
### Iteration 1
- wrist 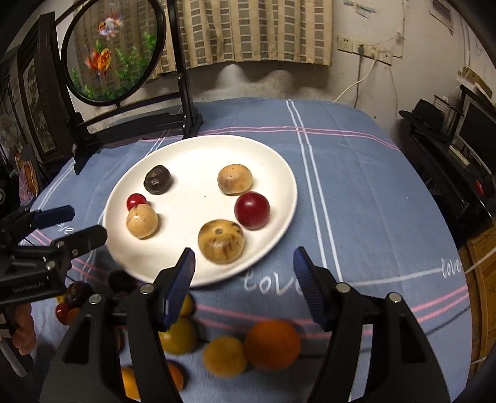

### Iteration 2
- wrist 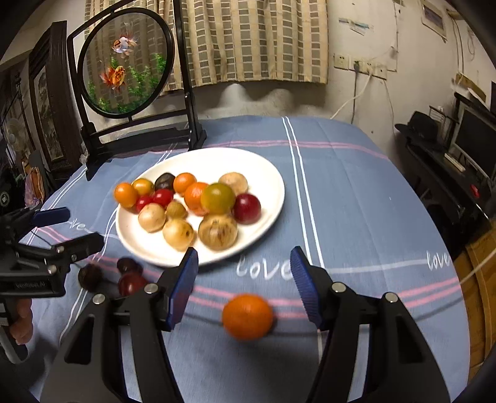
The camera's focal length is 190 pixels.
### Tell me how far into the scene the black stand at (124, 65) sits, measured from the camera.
29.2 centimetres.

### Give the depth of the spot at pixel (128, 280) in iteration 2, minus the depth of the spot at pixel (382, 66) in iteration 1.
-45.7 centimetres.

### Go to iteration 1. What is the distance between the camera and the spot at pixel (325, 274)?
8.4 centimetres.

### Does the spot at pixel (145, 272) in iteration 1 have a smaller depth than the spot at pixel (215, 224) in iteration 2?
Yep.

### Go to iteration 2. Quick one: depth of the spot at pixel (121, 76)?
31.0 centimetres.

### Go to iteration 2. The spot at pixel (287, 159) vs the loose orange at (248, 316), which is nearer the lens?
The loose orange at (248, 316).

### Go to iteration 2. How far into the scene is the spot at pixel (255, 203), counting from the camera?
23.1 centimetres.

